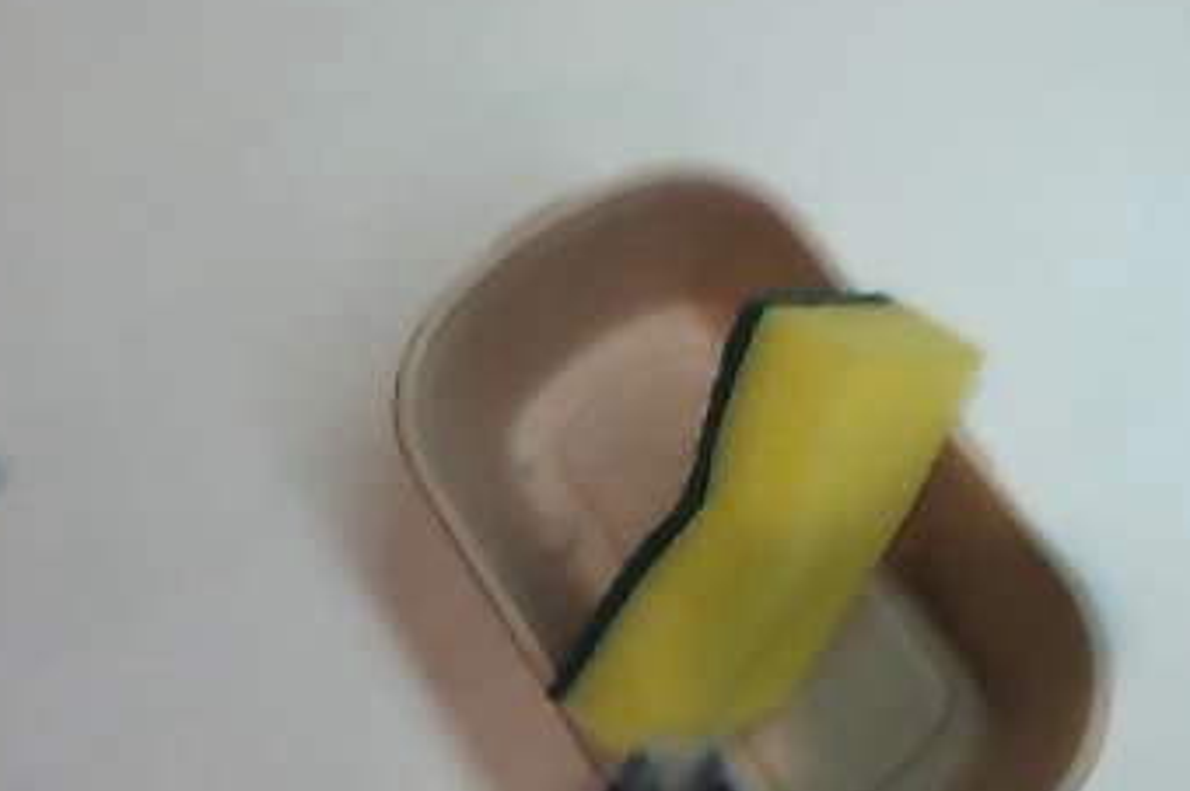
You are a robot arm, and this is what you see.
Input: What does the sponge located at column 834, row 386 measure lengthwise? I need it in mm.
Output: 105 millimetres
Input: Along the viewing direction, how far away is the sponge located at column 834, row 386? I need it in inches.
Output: 12.7 inches
